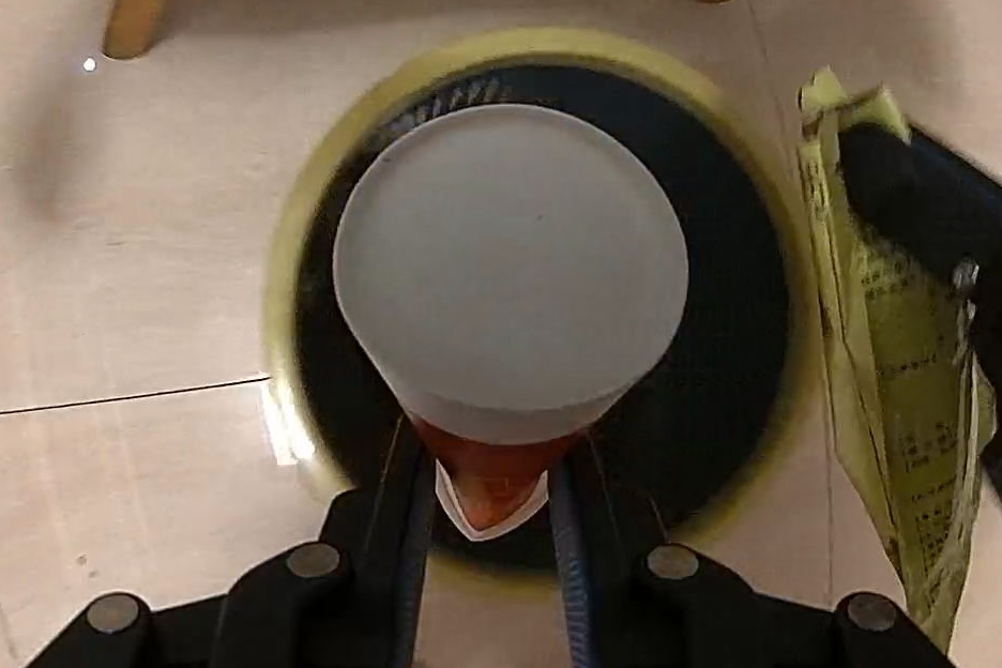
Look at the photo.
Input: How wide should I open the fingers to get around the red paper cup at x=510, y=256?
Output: The red paper cup at x=510, y=256: about 4.9 centimetres.
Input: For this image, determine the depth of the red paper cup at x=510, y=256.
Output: It's roughly 9.5 centimetres from the lens.
